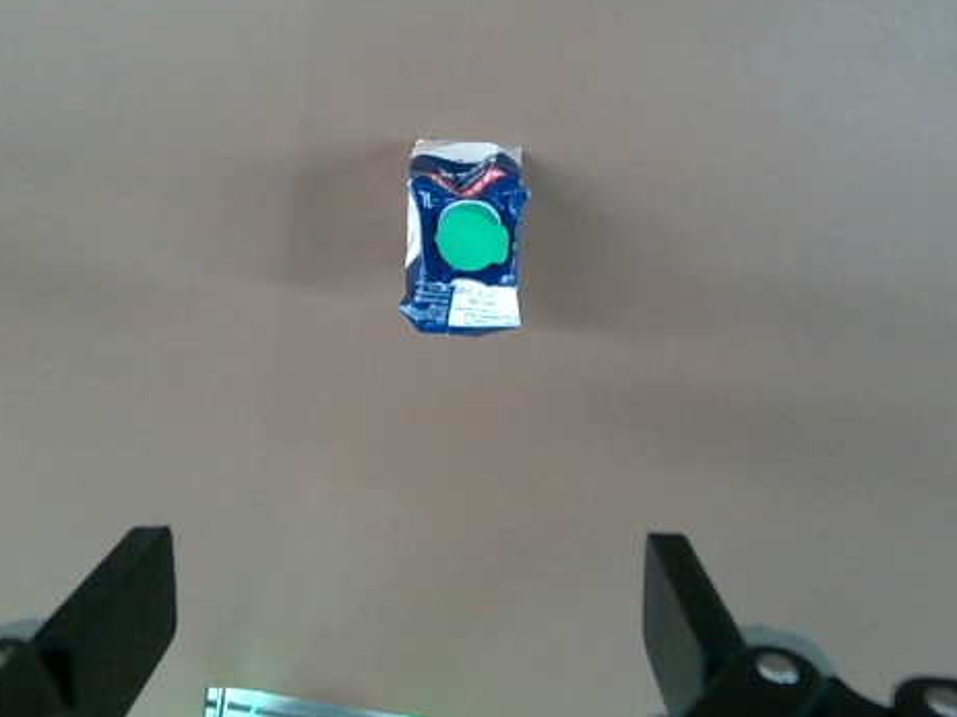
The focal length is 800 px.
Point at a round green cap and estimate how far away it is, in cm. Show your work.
Location: (472, 238)
Edges: (454, 203), (485, 266)
Span in the image = sqrt((485 - 454)^2 + (266 - 203)^2) = 70 px
Actual span ≈ 3.4 cm
Distance from the camera = focal length * actual span / span in the image = 800 * 3.4 / 70 = 38.9 cm
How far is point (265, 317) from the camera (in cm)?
60.4
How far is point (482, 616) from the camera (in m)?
0.67
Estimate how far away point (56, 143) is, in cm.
57.1
